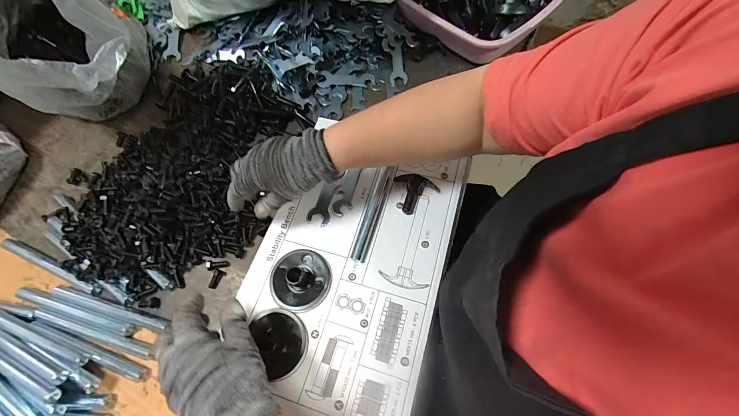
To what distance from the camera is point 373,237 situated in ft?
1.30

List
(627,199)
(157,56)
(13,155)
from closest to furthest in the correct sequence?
1. (627,199)
2. (13,155)
3. (157,56)

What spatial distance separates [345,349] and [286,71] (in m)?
0.45

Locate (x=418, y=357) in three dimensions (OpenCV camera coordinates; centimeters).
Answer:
(5.4, 16.2, 34.0)

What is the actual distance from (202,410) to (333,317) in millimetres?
153

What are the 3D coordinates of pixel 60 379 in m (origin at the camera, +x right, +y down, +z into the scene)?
(-0.351, 0.195, 0.357)

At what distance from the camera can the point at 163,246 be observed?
1.340 ft

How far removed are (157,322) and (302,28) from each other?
50.1 centimetres

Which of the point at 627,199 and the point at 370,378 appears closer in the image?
the point at 627,199

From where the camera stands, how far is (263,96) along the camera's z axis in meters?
0.52

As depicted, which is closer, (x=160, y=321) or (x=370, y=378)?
(x=370, y=378)

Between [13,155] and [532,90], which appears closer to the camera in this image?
[532,90]

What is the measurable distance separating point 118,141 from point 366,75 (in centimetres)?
43.2

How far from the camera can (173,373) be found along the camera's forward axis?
24.5cm

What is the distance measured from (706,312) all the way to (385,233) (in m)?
0.30

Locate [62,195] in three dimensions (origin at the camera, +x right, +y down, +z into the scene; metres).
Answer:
(-0.470, -0.019, 0.480)

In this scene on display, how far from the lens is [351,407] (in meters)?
0.32

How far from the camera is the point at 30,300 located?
420 mm

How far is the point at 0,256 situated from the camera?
465mm

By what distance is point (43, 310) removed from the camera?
411mm

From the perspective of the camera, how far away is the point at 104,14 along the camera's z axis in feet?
1.10

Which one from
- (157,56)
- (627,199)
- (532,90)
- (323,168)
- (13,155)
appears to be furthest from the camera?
(157,56)

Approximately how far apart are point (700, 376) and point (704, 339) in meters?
0.01
